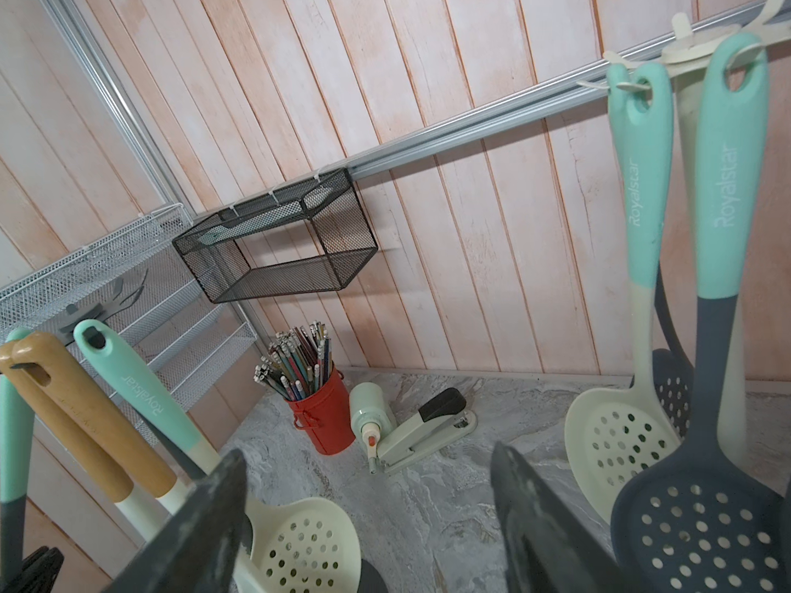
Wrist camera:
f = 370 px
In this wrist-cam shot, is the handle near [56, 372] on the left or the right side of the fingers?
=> left
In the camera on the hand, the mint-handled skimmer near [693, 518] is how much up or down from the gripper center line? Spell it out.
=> one hundred sixty millimetres down
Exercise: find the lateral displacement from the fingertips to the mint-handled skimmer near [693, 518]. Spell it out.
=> two hundred seven millimetres to the right
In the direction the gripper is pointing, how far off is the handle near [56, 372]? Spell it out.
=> one hundred six millimetres
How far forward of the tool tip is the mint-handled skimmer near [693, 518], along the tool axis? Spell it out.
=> eighty-three millimetres
